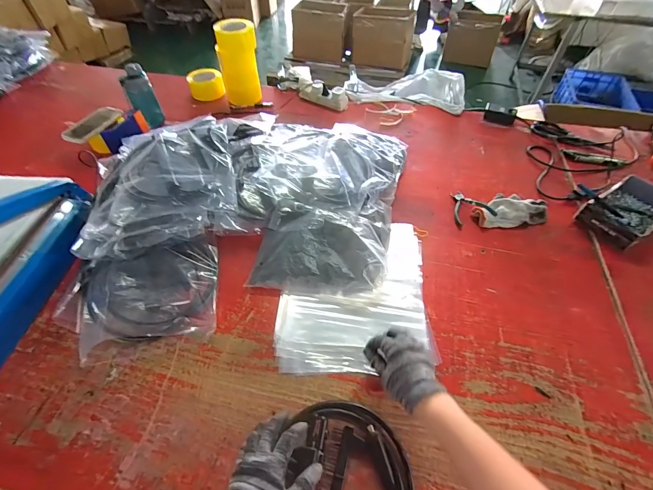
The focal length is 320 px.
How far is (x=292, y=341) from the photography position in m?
0.569

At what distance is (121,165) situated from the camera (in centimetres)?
73.7

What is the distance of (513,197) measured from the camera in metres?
0.780

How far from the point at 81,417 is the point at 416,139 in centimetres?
103.1

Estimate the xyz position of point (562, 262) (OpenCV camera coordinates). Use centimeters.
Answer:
(49.7, 3.6, 67.2)

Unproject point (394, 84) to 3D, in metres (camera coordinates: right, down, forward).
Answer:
(0.284, -0.677, 1.345)

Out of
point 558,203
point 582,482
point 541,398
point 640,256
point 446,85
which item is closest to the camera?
point 582,482

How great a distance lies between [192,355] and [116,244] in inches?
11.10

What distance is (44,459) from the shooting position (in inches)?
18.41

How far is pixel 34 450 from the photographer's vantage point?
1.548 ft

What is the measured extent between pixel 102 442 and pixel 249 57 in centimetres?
106.1

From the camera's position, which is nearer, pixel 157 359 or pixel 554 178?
pixel 157 359

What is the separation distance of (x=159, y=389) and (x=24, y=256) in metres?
0.381

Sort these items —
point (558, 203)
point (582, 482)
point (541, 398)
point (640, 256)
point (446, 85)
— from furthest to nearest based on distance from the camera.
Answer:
point (446, 85) > point (558, 203) > point (640, 256) > point (541, 398) > point (582, 482)

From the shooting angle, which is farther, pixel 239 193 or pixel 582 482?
pixel 239 193

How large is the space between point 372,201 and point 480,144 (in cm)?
47.1

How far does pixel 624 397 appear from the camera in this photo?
508 millimetres

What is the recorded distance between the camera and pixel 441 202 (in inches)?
31.25

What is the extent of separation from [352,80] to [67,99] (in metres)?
1.084

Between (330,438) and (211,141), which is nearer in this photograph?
(330,438)

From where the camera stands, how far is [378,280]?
0.603 meters

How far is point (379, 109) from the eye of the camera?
108.1 cm

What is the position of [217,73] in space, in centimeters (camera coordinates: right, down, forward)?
(-39.2, -61.4, 114.6)
